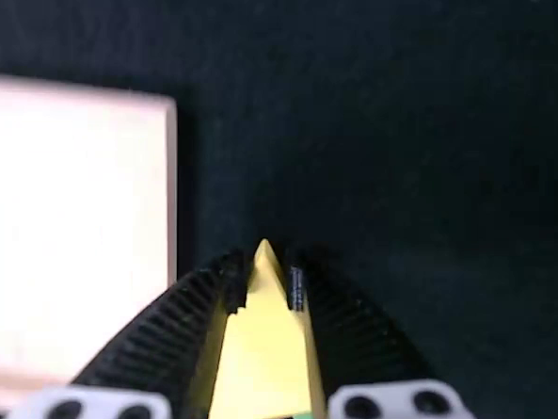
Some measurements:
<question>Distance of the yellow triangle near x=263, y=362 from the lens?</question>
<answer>It's 145 millimetres away.</answer>
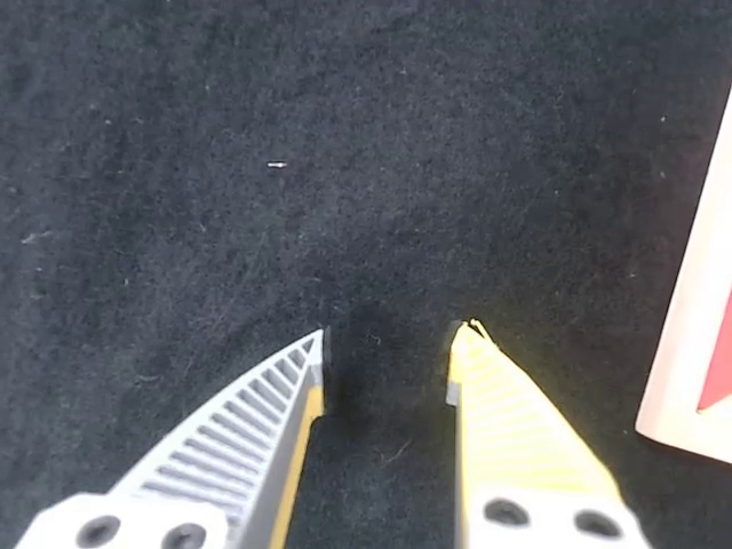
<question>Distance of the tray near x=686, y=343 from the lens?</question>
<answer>It's 142 millimetres away.</answer>
